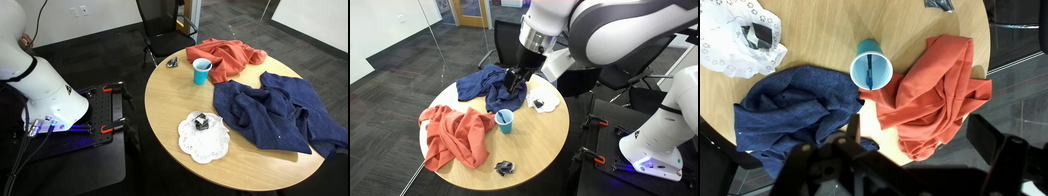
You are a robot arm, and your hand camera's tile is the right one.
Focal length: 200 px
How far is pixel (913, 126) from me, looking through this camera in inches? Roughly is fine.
25
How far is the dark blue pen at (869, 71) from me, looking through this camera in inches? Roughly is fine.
21
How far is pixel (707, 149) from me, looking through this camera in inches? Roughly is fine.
43
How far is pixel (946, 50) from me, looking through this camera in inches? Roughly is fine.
20
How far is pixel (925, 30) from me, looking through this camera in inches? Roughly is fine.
21
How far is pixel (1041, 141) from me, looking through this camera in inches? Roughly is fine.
83
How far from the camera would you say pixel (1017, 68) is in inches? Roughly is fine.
61
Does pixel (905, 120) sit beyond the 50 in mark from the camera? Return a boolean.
False
